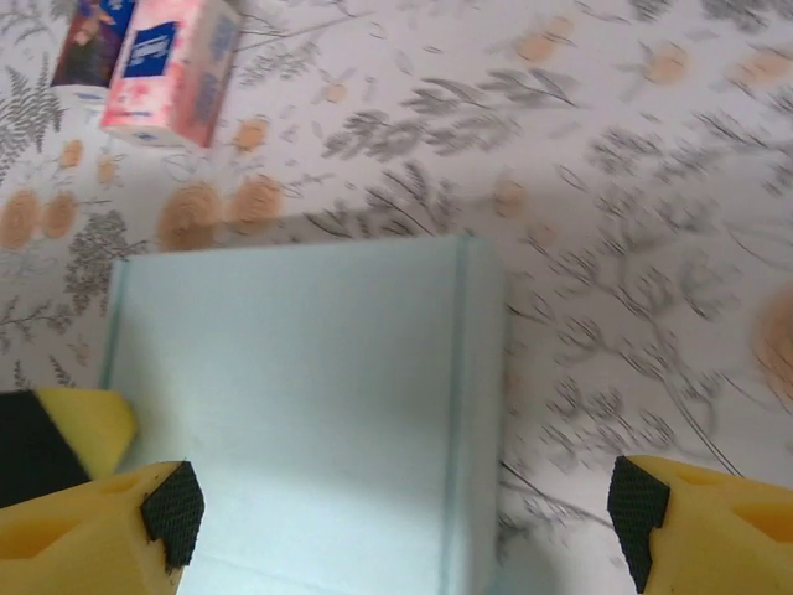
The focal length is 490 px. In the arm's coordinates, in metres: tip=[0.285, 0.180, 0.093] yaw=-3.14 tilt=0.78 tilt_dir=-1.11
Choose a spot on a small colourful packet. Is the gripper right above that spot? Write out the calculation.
Small colourful packet: pixel (171, 73)
Going straight down, the gripper lands at: (464, 463)
Offset right in the image ≈ -0.136 m
Offset up in the image ≈ 0.170 m
Image right, in the arm's axes = (cos(yaw), sin(yaw)) = (cos(-3.14), sin(-3.14)) = (-1.000, -0.002)
Image up, in the arm's axes = (-sin(yaw), cos(yaw)) = (0.002, -1.000)
Move = offset right * image right + offset up * image up = -0.136 * (-1.000, -0.002) + 0.170 * (0.002, -1.000) = (0.136, -0.170) m
New position = tip + move = (0.285, 0.180) + (0.136, -0.170) = (0.421, 0.010) m
Length of the move = sqrt(0.136^2 + (-0.170)^2) = 0.218 m
Lined up (within 0.02 m)? 0.218 >= 0.02, so no
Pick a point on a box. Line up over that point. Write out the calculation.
Box: pixel (324, 378)
Going straight down, the gripper lands at: (464, 463)
Offset right in the image ≈ -0.043 m
Offset up in the image ≈ 0.024 m
Image right, in the arm's axes = (cos(yaw), sin(yaw)) = (cos(-3.14), sin(-3.14)) = (-1.000, -0.002)
Image up, in the arm's axes = (-sin(yaw), cos(yaw)) = (0.002, -1.000)
Move = offset right * image right + offset up * image up = -0.043 * (-1.000, -0.002) + 0.024 * (0.002, -1.000) = (0.043, -0.024) m
New position = tip + move = (0.285, 0.180) + (0.043, -0.024) = (0.328, 0.156) m
Length of the move = sqrt(0.043^2 + (-0.024)^2) = 0.049 m
Lined up before moving (within 0.02 m)? 0.049 >= 0.02, so no
